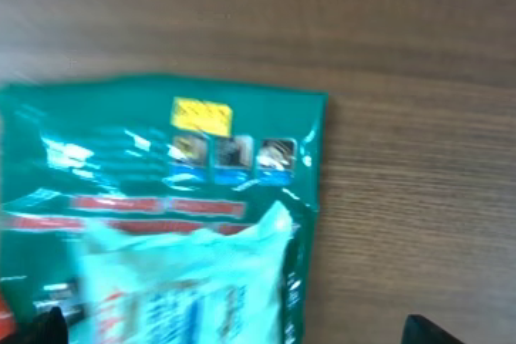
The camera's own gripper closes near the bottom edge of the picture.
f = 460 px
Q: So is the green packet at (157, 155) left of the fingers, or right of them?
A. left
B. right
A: A
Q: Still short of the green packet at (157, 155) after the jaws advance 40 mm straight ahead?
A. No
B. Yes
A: B
